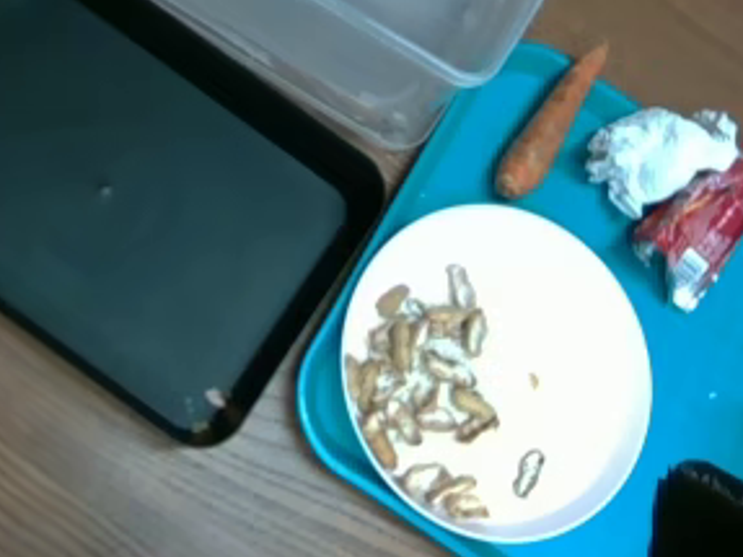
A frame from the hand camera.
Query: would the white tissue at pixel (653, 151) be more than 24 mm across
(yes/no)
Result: yes
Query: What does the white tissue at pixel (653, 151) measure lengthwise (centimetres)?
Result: 8.9 cm
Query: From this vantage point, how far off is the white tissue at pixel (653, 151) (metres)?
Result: 0.511 m
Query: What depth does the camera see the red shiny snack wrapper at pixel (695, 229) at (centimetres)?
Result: 51.4 cm
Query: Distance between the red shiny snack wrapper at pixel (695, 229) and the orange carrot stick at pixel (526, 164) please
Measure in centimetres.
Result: 11.4 cm
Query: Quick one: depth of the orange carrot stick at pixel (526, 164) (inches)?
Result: 19.9 in
